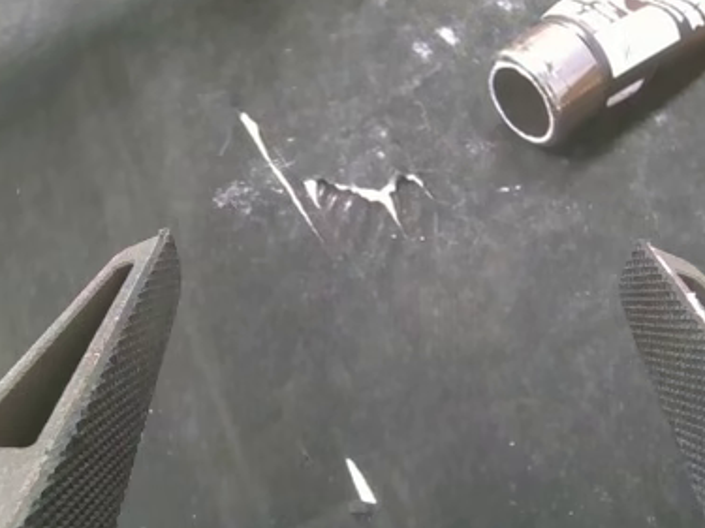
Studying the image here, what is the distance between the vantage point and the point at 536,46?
10.24 inches

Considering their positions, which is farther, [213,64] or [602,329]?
[213,64]

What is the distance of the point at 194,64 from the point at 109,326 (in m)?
0.328

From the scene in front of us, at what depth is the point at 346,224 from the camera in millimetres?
311

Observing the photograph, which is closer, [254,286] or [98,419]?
[98,419]

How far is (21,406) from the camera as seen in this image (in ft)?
0.293

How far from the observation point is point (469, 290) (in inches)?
10.81

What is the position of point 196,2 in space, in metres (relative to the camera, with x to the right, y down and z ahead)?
(-0.106, -0.177, 0.420)

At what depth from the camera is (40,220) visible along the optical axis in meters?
0.388

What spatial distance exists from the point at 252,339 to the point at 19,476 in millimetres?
226

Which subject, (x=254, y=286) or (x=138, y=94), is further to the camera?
(x=138, y=94)

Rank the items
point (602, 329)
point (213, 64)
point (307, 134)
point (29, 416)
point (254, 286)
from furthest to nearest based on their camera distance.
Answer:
1. point (213, 64)
2. point (307, 134)
3. point (254, 286)
4. point (602, 329)
5. point (29, 416)

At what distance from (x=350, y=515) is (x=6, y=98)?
15.51 inches

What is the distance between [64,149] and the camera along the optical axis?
406 mm

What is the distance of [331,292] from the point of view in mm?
298

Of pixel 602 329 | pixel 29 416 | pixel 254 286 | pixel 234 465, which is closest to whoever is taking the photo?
pixel 29 416

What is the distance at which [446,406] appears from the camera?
0.257m

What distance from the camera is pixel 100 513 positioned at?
0.090m

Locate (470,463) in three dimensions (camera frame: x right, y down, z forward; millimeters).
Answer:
(48, 81, 244)

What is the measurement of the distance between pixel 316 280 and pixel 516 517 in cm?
14.1

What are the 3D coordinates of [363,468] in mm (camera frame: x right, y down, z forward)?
(5, 88, 258)

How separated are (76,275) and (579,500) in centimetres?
29.4

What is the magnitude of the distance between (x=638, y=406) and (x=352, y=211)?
0.159 meters
